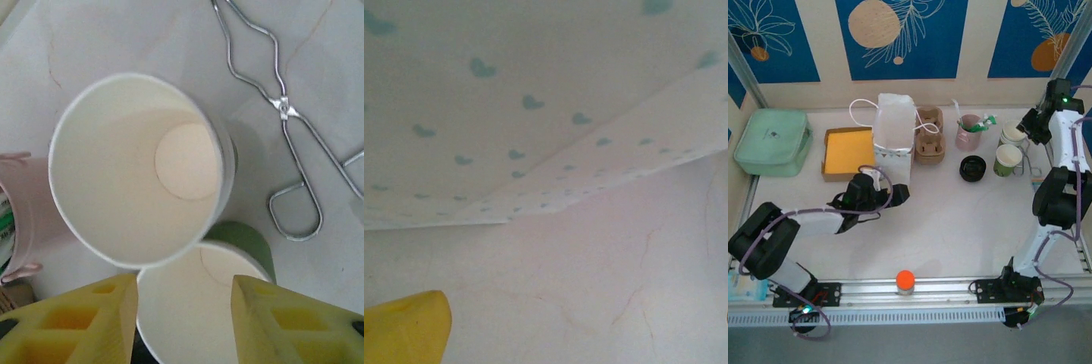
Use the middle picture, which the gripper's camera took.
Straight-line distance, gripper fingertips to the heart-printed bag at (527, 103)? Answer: approximately 68 mm
